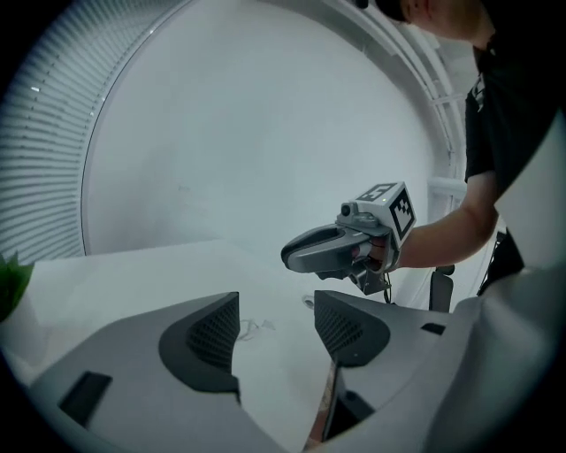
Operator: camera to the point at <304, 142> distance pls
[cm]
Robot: Looking through the camera, the point at <304, 142> is about 65.0 centimeters away.
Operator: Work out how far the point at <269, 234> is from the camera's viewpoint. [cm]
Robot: The camera sees the point at <269, 234> at a depth of 72.6 centimeters.
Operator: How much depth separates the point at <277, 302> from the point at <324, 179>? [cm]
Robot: Compared with the point at <277, 302>, the point at <324, 179> is farther from the lens by 35.6 centimeters.
